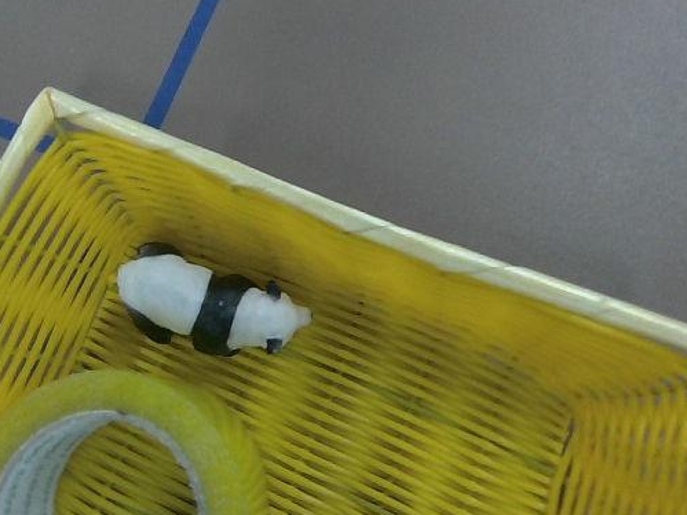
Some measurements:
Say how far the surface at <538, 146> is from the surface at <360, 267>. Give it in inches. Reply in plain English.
Just about 4.8 inches.
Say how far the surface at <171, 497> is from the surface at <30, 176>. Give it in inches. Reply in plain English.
Just about 6.0 inches.
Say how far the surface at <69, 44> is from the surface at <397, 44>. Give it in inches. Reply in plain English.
Just about 7.1 inches.
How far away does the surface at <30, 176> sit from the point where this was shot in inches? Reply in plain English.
It's about 10.4 inches away.
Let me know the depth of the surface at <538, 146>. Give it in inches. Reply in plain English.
Maybe 12.5 inches.
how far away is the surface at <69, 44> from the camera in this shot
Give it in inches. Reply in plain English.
13.5 inches from the camera.
